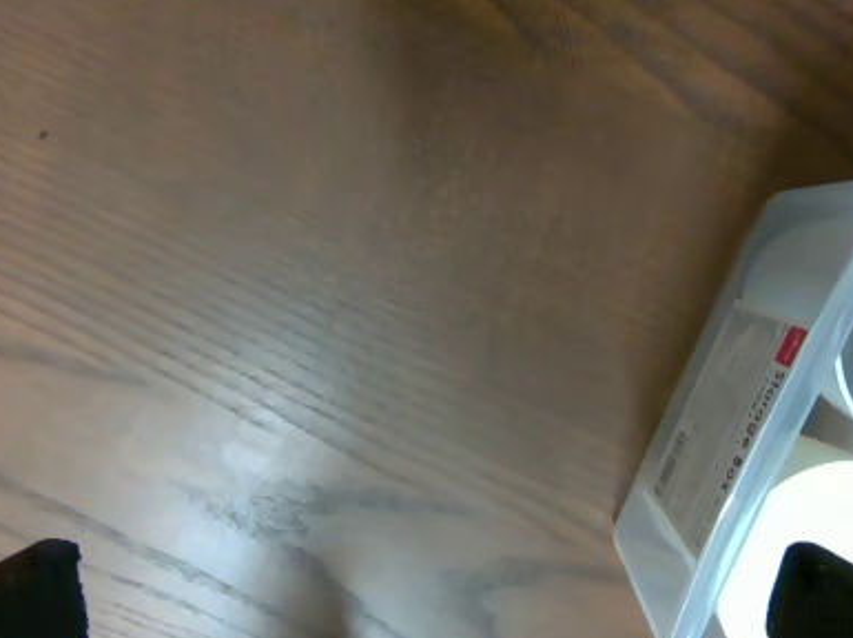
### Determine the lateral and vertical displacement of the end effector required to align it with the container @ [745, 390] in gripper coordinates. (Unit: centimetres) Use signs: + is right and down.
[11.1, 5.4]

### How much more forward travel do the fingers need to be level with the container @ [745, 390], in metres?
0.138

